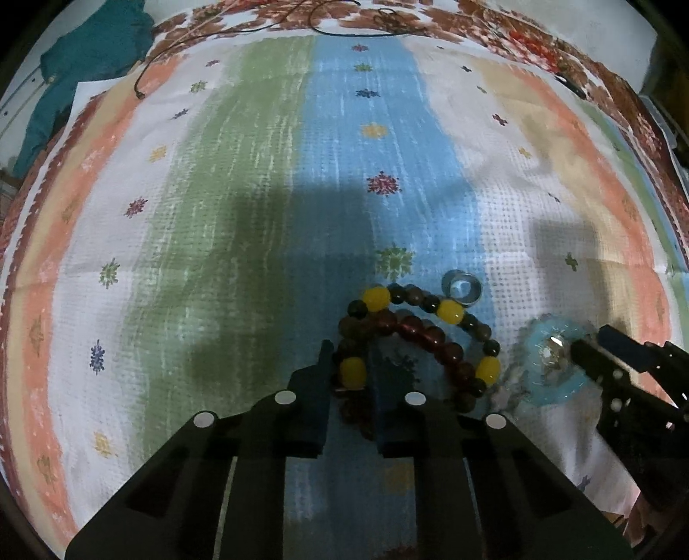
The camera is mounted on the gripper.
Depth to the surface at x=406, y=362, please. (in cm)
Somewhere near 12.6 cm.
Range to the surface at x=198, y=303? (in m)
The surface at x=198, y=303 sits about 0.127 m away.
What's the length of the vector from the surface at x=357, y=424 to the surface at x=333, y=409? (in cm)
I get 1.4 cm.
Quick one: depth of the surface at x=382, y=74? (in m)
It's roughly 0.212 m from the lens.
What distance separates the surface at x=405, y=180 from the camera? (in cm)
Close to 16.0 cm.
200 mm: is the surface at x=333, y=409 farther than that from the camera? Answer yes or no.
No
